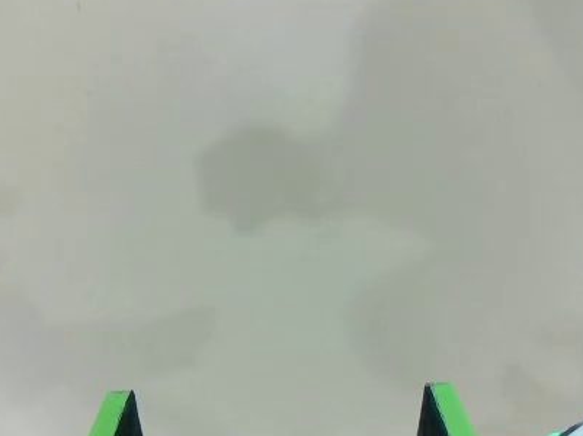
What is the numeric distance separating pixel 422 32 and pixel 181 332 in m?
0.189

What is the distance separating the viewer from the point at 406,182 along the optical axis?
22.6 cm

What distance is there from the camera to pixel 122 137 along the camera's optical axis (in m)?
0.228

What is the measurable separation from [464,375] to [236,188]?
0.524ft

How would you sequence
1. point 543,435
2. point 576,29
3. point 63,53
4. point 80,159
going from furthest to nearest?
point 543,435 > point 80,159 > point 63,53 > point 576,29

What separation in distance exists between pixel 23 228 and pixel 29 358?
9.4cm

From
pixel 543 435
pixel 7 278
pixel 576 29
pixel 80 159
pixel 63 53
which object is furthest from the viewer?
pixel 543 435

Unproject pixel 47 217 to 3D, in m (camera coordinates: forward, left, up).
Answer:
(0.249, 0.124, 0.001)

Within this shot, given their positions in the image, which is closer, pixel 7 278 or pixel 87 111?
pixel 87 111

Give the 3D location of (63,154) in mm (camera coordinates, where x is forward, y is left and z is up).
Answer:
(233, 108, 31)

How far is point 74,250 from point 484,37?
0.218 m

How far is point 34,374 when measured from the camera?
29.9cm

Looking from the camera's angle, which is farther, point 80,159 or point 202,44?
point 80,159

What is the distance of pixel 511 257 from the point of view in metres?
0.238

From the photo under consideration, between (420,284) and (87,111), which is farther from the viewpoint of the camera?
(420,284)

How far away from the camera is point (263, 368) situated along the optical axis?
10.97 inches

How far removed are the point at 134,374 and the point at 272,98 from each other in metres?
0.180

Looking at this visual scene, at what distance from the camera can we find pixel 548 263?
0.237 m

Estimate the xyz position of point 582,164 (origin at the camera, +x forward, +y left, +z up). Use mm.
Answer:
(215, -132, 26)

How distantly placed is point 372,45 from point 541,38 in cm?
7.1

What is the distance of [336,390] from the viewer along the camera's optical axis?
0.281 metres

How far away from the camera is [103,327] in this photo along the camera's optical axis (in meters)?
0.276

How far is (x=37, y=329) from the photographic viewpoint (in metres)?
0.282
